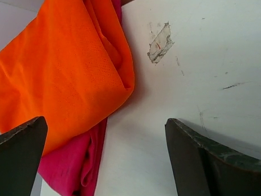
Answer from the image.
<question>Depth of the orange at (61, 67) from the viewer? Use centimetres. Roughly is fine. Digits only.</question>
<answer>20</answer>
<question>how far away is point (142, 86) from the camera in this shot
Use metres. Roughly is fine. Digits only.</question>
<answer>0.19</answer>
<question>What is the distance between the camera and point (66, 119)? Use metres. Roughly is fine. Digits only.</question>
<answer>0.21</answer>
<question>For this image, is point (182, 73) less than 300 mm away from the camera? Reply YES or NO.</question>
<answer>YES</answer>
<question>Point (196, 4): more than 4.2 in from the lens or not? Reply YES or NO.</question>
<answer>YES</answer>
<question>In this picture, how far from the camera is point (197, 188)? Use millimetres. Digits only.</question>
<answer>96</answer>
